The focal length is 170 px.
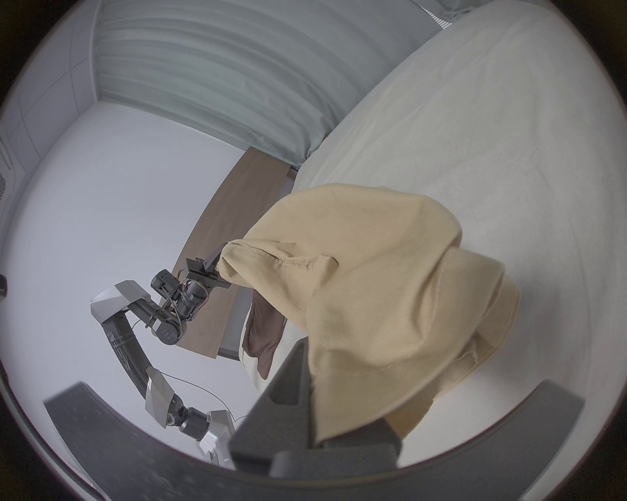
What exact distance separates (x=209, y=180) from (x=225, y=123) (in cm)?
49.8

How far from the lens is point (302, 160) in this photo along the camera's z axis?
130.6 centimetres

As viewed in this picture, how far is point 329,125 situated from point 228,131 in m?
0.806

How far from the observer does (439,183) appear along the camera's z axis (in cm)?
20.4

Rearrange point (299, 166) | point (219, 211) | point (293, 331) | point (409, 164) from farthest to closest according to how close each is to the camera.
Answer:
point (299, 166) → point (219, 211) → point (293, 331) → point (409, 164)

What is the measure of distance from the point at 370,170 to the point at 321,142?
93.9cm

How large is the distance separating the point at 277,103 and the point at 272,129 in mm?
217

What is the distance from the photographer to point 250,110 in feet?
3.173

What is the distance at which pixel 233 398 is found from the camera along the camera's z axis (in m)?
0.761

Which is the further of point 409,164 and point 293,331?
point 293,331

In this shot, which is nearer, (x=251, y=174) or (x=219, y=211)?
(x=219, y=211)

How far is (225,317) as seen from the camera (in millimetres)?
840

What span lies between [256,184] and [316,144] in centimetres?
54.4

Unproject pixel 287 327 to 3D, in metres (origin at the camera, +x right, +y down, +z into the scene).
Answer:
(-0.071, 0.213, 0.444)

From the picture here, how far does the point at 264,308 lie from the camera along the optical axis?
0.521 m

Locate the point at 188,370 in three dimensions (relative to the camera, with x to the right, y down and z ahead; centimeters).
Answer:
(-69.0, 66.1, 67.8)

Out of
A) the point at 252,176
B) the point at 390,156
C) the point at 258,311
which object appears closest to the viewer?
the point at 390,156

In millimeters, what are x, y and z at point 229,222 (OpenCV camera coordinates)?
(-531, -181, 1002)

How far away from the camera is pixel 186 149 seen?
102.9cm

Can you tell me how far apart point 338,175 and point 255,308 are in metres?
0.546

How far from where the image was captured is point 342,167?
561 millimetres

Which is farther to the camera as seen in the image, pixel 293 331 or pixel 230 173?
pixel 230 173

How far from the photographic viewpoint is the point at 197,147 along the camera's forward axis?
3.531 feet
